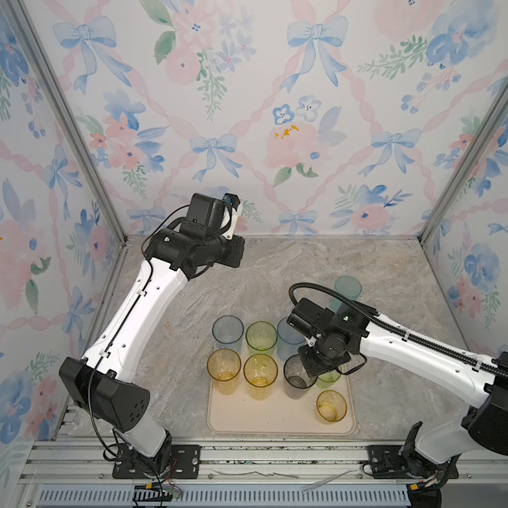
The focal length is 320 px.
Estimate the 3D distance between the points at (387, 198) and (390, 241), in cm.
18.3
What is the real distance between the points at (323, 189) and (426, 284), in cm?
49.5
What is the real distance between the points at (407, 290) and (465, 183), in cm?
40.3
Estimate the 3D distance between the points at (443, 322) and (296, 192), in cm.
65.0
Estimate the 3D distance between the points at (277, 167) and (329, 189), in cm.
20.8
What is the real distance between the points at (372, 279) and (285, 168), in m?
0.49
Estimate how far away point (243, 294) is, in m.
1.08
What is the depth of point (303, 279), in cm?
111.8
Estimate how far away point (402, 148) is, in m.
1.01
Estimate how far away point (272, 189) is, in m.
1.12
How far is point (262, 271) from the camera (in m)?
1.15
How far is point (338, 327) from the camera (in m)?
0.53
